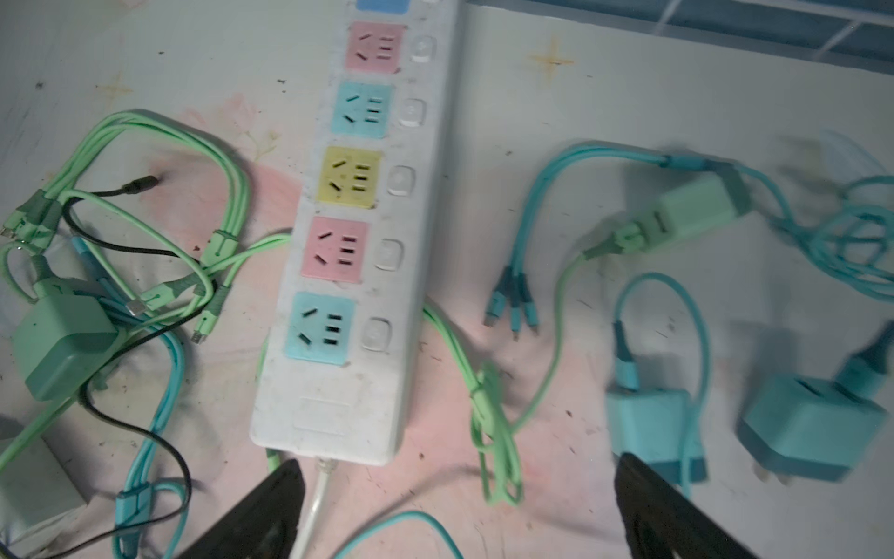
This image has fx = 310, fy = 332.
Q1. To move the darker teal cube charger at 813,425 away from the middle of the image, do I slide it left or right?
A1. right

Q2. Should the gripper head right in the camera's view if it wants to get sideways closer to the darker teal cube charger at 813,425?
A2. yes

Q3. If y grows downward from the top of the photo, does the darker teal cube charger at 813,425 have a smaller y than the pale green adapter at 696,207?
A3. no

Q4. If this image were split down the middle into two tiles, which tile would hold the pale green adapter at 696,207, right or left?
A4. right

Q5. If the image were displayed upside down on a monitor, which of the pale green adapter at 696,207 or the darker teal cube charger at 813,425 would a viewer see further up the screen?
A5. the darker teal cube charger

